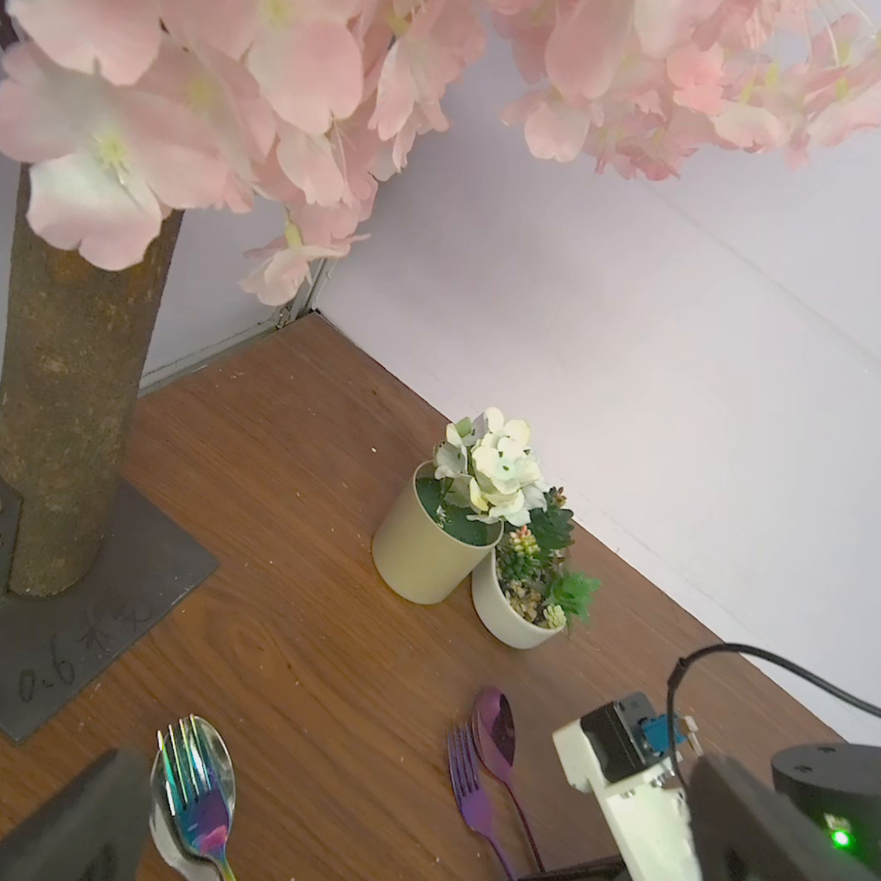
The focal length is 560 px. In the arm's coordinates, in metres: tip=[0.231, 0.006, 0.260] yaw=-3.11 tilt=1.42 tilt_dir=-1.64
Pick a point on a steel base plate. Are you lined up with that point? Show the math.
Steel base plate: at (11, 648)
Spot straight below the gripper: below the picture
Error right in the picture ≈ -0.091 m
Error up in the picture ≈ 0.124 m
Picture right, in the arm's axes = (cos(yaw), sin(yaw)) = (cos(-3.11), sin(-3.11)) = (-1.000, -0.032)
Picture up, in the arm's axes = (-sin(yaw), cos(yaw)) = (0.032, -1.000)
Move = error right * picture right + error up * picture up = -0.091 * (-1.000, -0.032) + 0.124 * (0.032, -1.000) = (0.095, -0.121) m
Goal = tip + move = (0.231, 0.006) + (0.095, -0.121) = (0.326, -0.115) m
Distance to move = sqrt(0.095^2 + (-0.121)^2) = 0.154 m
Lined up (within 0.02 m)? 0.154 >= 0.02, so no
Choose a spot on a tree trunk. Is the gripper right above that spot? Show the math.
Tree trunk: at (83, 314)
Spot straight below the gripper: below the picture
Error right in the picture ≈ -0.106 m
Error up in the picture ≈ 0.136 m
Picture right, in the arm's axes = (cos(yaw), sin(yaw)) = (cos(-3.11), sin(-3.11)) = (-1.000, -0.032)
Picture up, in the arm's axes = (-sin(yaw), cos(yaw)) = (0.032, -1.000)
Move = error right * picture right + error up * picture up = -0.106 * (-1.000, -0.032) + 0.136 * (0.032, -1.000) = (0.110, -0.133) m
Goal = tip + move = (0.231, 0.006) + (0.110, -0.133) = (0.341, -0.127) m
Distance to move = sqrt(0.110^2 + (-0.133)^2) = 0.173 m
Lined up (within 0.02 m)? 0.173 >= 0.02, so no
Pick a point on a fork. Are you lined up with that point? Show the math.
Fork: at (474, 803)
Spot straight below the gripper: below the picture
Error right in the picture ≈ 0.194 m
Error up in the picture ≈ 0.112 m
Picture right, in the arm's axes = (cos(yaw), sin(yaw)) = (cos(-3.11), sin(-3.11)) = (-1.000, -0.032)
Picture up, in the arm's axes = (-sin(yaw), cos(yaw)) = (0.032, -1.000)
Move = error right * picture right + error up * picture up = 0.194 * (-1.000, -0.032) + 0.112 * (0.032, -1.000) = (-0.190, -0.118) m
Goal = tip + move = (0.231, 0.006) + (-0.190, -0.118) = (0.041, -0.112) m
Distance to move = sqrt((-0.190)^2 + (-0.118)^2) = 0.224 m
Lined up (within 0.02 m)? 0.224 >= 0.02, so no
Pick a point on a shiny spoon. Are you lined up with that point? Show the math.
Shiny spoon: at (491, 707)
Spot straight below the gripper: below the picture
Error right in the picture ≈ 0.201 m
Error up in the picture ≈ 0.168 m
Picture right, in the arm's axes = (cos(yaw), sin(yaw)) = (cos(-3.11), sin(-3.11)) = (-1.000, -0.032)
Picture up, in the arm's axes = (-sin(yaw), cos(yaw)) = (0.032, -1.000)
Move = error right * picture right + error up * picture up = 0.201 * (-1.000, -0.032) + 0.168 * (0.032, -1.000) = (-0.196, -0.174) m
Goal = tip + move = (0.231, 0.006) + (-0.196, -0.174) = (0.035, -0.168) m
Distance to move = sqrt((-0.196)^2 + (-0.174)^2) = 0.262 m
Lined up (within 0.02 m)? 0.262 >= 0.02, so no
